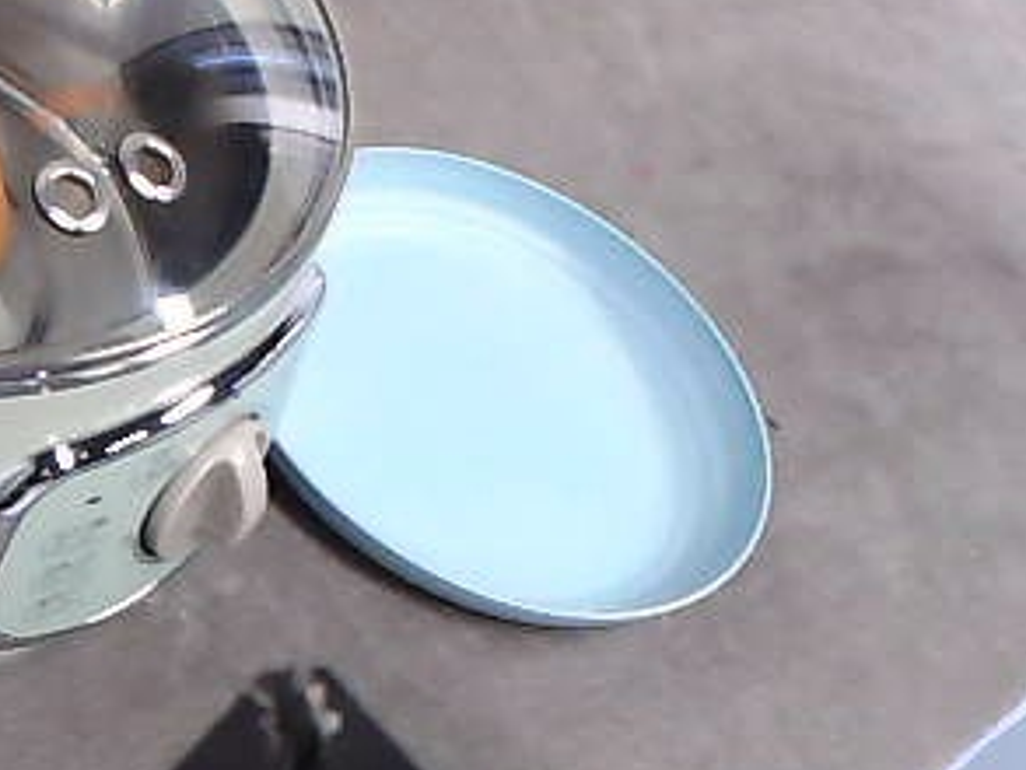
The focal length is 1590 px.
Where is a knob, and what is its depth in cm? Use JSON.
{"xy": [211, 502], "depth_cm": 35.6}
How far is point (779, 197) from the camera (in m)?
0.697
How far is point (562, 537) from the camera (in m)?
0.511
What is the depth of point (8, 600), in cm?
33.4
